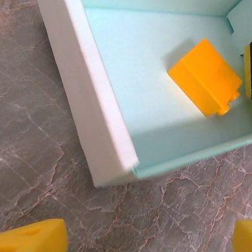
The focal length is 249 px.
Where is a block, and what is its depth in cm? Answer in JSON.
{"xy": [205, 77], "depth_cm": 14.8}
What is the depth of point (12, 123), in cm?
11.5
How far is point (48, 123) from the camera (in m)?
0.122
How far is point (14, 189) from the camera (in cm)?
10.8
